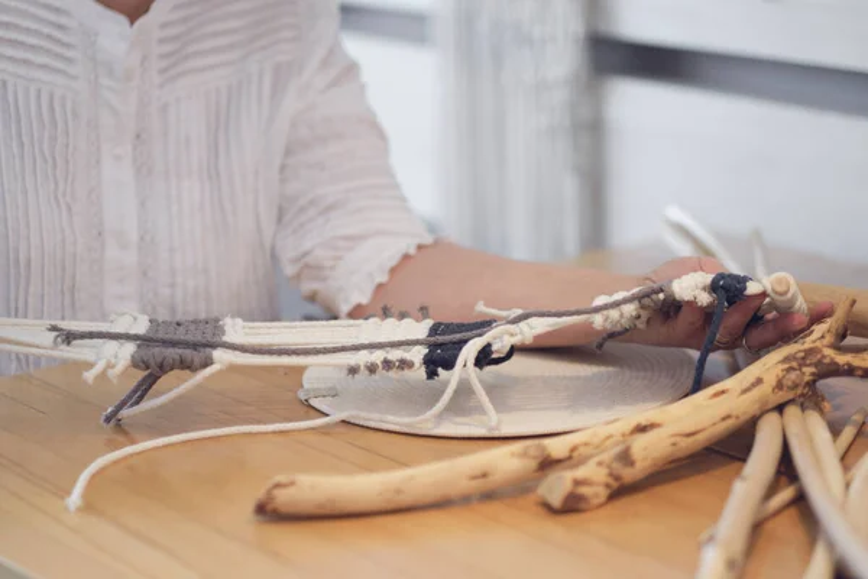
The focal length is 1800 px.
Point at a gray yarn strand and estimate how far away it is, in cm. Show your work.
Position in the image: (343, 348)
Edge pixels: (61, 343), (669, 282)
Size in the image = sqrt((669 - 61)^2 + (343 - 282)^2) = 611 px
Actual size ≈ 42.8 cm
Depth = focal length * actual size / size in the image = 1800 * 42.8 / 611 = 126.1 cm
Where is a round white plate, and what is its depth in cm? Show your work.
Position in the image: (517, 392)
Edge pixels: (303, 398), (690, 381)
Size in the image = sqrt((690 - 303)^2 + (398 - 381)^2) = 387 px
Actual size ≈ 28.5 cm
Depth = focal length * actual size / size in the image = 1800 * 28.5 / 387 = 132.6 cm
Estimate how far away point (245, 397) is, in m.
1.350
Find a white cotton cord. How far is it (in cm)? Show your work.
Position in the image: (266, 429)
Edge pixels: (75, 481), (481, 388)
Size in the image = sqrt((481 - 75)^2 + (481 - 388)^2) = 417 px
Actual size ≈ 27.1 cm
Depth = focal length * actual size / size in the image = 1800 * 27.1 / 417 = 117.0 cm
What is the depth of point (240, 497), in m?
1.172
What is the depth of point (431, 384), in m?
1.336
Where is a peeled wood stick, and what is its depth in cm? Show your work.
Position in the image: (564, 449)
Edge pixels: (261, 514), (864, 358)
Size in the image = sqrt((864 - 261)^2 + (514 - 358)^2) = 623 px
Actual size ≈ 39.7 cm
Depth = focal length * actual size / size in the image = 1800 * 39.7 / 623 = 114.7 cm
